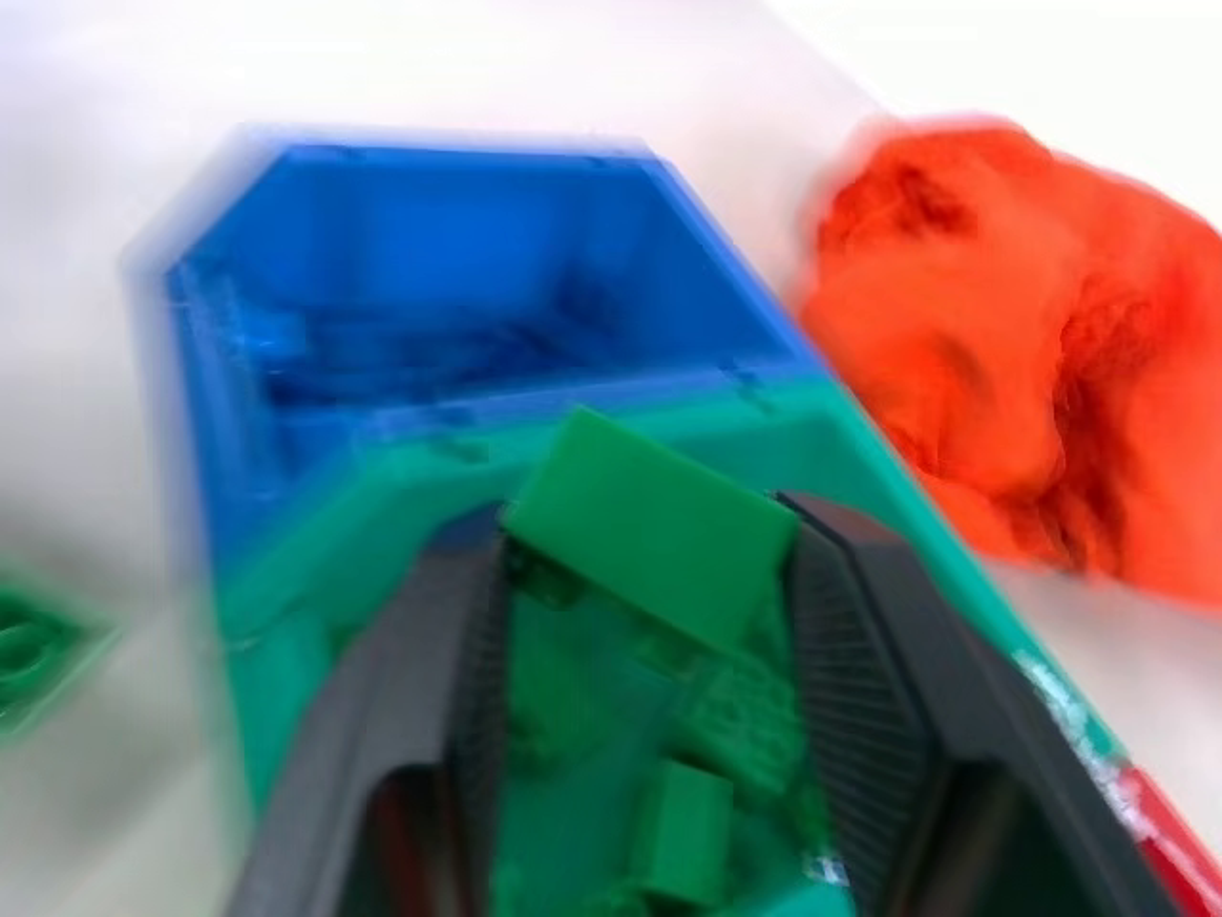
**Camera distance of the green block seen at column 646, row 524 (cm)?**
about 8.8 cm

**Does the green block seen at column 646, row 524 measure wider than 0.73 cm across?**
yep

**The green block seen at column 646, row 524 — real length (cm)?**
about 2.9 cm

